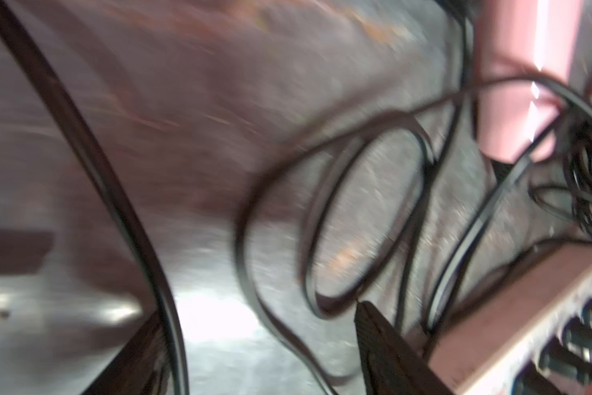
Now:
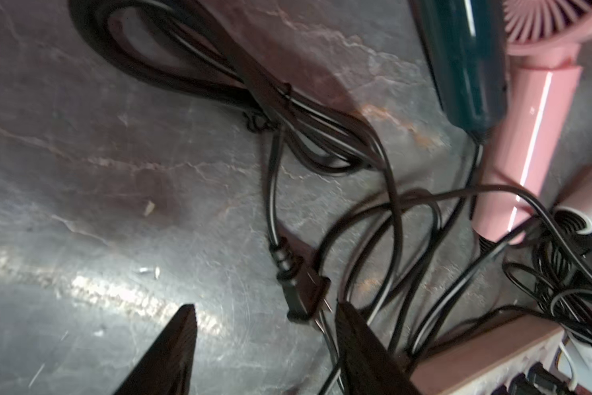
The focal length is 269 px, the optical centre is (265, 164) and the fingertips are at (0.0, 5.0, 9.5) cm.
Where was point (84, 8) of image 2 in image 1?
out of view
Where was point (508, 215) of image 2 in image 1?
[525, 119]
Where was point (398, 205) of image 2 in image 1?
[359, 138]
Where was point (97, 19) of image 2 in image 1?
out of view
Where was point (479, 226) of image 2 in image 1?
[488, 144]
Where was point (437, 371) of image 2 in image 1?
[466, 342]
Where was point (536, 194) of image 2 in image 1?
[561, 76]
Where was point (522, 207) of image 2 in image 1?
[544, 100]
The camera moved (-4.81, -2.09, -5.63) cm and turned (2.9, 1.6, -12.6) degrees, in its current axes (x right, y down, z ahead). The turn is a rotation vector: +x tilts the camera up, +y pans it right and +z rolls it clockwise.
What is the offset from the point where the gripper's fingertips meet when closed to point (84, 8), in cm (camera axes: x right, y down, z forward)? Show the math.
In image 1: out of view, so can't triangulate
Depth by eye ~ 8.0 cm
Right of the camera ~ -5.4 cm
Down from the camera ~ -4.4 cm
Offset = (right, down, depth) - fingertips = (-5.4, -4.4, 8.0) - (0.0, 5.0, 9.5) = (-5.4, -9.4, -1.5) cm
Between the fingers? no
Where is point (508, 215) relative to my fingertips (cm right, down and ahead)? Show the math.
In image 1: (525, 119)
Lens distortion: small, but non-square pixels can throw off triangulation
Depth by eye ~ 19.5 cm
Right of the camera ~ 17.7 cm
Down from the camera ~ 3.5 cm
Offset = (right, down, depth) - fingertips = (17.7, 3.5, 19.5) - (0.0, 5.0, 9.5) = (17.7, -1.5, 10.0) cm
Between the fingers? no
